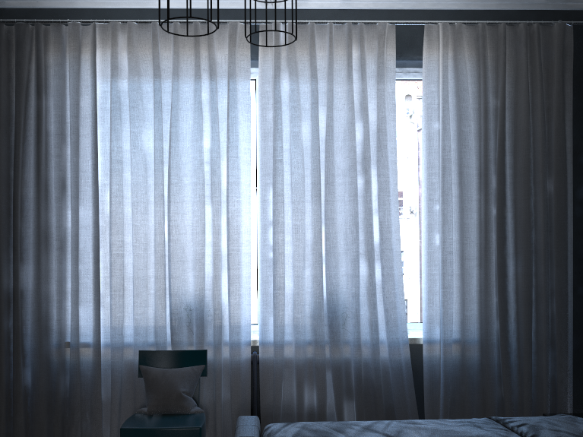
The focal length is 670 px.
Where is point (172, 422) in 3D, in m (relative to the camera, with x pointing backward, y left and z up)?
(-3.50, 0.63, -1.08)

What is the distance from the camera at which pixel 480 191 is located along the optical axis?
4.19 metres

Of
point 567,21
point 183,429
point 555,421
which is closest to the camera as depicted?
point 555,421

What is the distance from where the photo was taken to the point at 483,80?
420cm

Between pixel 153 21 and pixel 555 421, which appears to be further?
pixel 153 21

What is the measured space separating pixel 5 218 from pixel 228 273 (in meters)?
1.39

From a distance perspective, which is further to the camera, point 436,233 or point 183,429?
point 436,233

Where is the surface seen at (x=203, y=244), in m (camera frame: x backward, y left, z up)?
(-4.05, 0.53, -0.16)

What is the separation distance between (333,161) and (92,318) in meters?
1.75

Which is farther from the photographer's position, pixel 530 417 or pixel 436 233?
pixel 436 233

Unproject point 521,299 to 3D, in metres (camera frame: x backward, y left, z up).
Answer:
(-4.15, -1.41, -0.50)

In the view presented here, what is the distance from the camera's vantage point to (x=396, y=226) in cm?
415

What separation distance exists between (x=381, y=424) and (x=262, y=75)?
225 cm

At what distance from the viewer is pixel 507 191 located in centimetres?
418

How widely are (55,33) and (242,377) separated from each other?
237cm

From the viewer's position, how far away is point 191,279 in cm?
409

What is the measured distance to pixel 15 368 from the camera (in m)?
3.99

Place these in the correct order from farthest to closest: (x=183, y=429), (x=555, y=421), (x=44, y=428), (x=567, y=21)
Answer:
1. (x=567, y=21)
2. (x=44, y=428)
3. (x=183, y=429)
4. (x=555, y=421)

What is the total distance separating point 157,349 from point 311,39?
2098 mm

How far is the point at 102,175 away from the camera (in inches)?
161

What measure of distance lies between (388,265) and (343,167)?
0.66m

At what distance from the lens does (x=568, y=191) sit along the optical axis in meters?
4.23

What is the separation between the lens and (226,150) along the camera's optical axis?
4.11 metres
